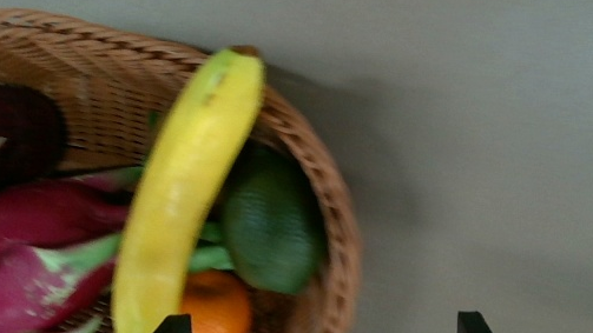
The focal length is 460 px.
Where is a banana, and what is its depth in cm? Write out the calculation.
Location: (212, 115)
Edge pixels: (138, 185), (207, 213)
Size in pixels = sqrt((207 - 138)**2 + (213 - 185)**2) = 74 px
Actual size ~ 4.0 cm
Depth = focal length * actual size / size in pixels = 460 * 4.0 / 74 = 24.9 cm
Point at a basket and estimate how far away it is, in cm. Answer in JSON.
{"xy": [107, 77], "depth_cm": 32.5}
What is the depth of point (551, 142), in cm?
29.5
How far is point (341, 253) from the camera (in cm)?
26.1
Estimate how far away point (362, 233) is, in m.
0.330
